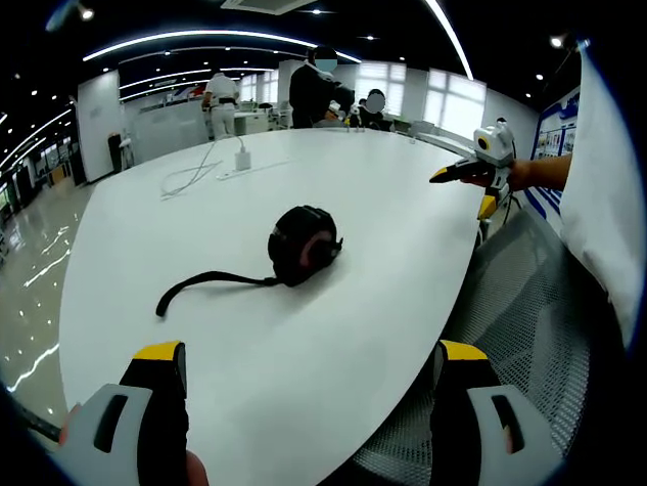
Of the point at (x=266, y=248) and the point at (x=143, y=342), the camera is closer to the point at (x=143, y=342).
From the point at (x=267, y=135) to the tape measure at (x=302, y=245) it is 107.3 centimetres.
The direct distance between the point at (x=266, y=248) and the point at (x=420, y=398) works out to 29.0 centimetres.
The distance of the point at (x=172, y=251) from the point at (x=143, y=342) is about 16.6 centimetres.
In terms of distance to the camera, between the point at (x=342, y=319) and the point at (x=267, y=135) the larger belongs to the point at (x=267, y=135).
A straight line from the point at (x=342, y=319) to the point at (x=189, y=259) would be 23.7 centimetres long.
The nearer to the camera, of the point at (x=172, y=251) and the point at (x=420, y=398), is the point at (x=420, y=398).
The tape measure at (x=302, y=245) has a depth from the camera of 22.7 centimetres.
